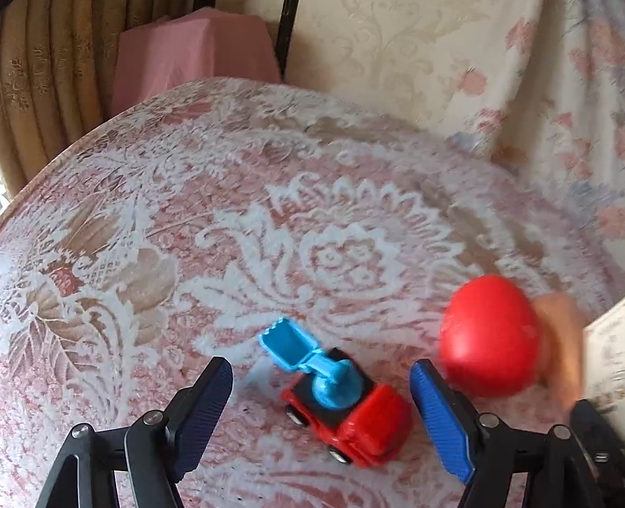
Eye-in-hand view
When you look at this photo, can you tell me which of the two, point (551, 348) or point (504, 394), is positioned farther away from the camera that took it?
point (551, 348)
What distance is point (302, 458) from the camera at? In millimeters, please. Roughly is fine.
97
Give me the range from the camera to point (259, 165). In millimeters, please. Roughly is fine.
226
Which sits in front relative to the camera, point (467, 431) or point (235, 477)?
point (467, 431)
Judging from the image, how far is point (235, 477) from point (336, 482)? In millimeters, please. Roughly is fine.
44
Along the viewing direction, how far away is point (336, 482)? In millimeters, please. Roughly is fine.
91
